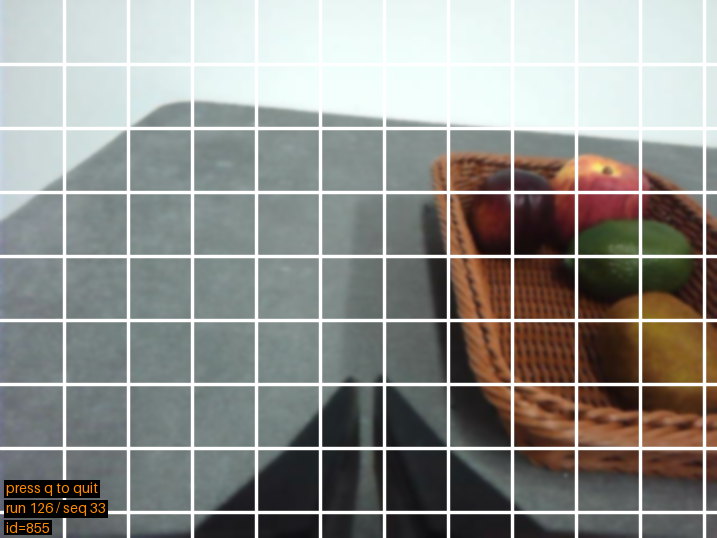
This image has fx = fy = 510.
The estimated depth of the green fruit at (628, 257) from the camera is 13 in.
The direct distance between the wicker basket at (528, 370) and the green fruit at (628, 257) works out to 4 in.
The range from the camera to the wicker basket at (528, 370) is 11 in.
